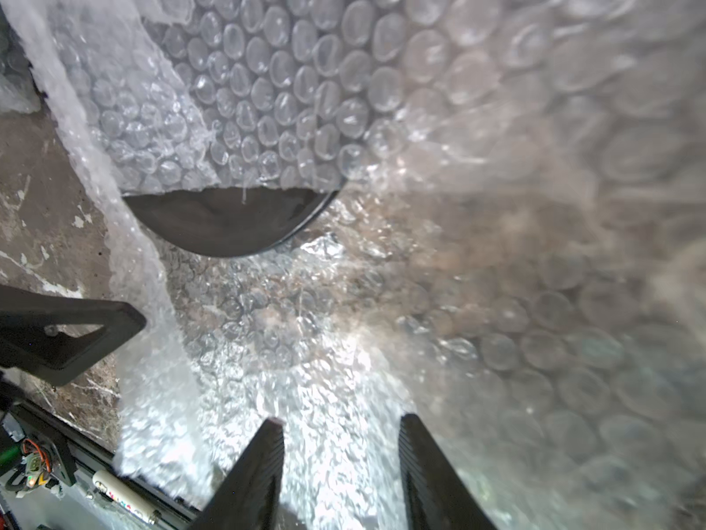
What's the depth of the spot at pixel x=323, y=407 in this frame? 5.8 inches
How much distance separates the camera from the spot at pixel x=535, y=274? 3.7 inches
Is the camera closer to the spot at pixel x=221, y=148 than to the spot at pixel x=521, y=75? True or false? false
Find the distance between the spot at pixel x=603, y=157 and the camera. 3.1 inches
What distance is the spot at pixel x=629, y=97 from the camera at? 2.9 inches
Depth reading at the spot at pixel x=629, y=96? 2.9 inches
What's the straight distance from the spot at pixel x=323, y=407 over to the spot at pixel x=629, y=97? 5.9 inches
